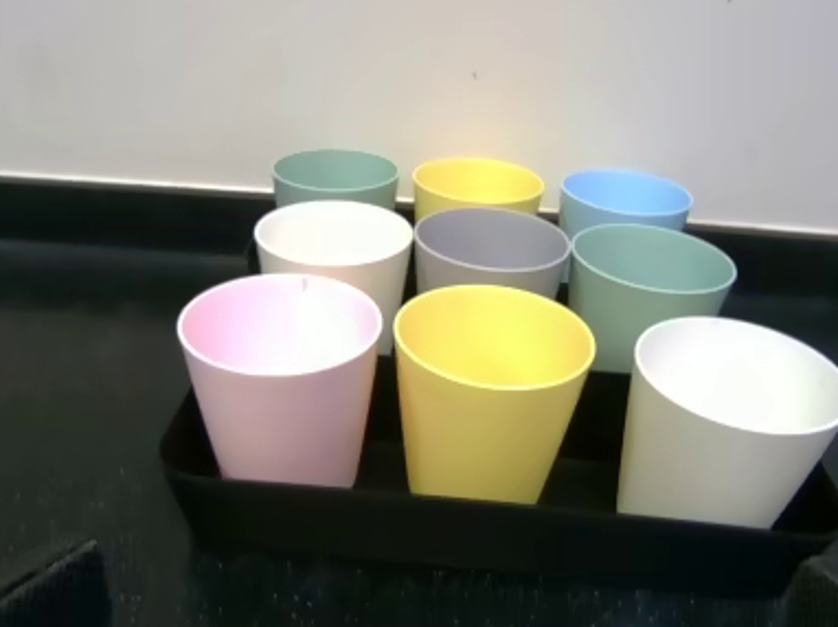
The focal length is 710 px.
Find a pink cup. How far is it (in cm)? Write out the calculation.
Pixel: (279, 329)
Edges: (267, 481), (283, 275)
Span in pixels = sqrt((283 - 267)^2 + (481 - 275)^2) = 207 px
True span ≈ 8.3 cm
Depth = focal length * true span / span in pixels = 710 * 8.3 / 207 = 28.5 cm
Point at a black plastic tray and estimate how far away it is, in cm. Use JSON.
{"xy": [562, 536], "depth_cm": 26.6}
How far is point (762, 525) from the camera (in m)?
0.27
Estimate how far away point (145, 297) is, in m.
0.47
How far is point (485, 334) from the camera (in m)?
0.30
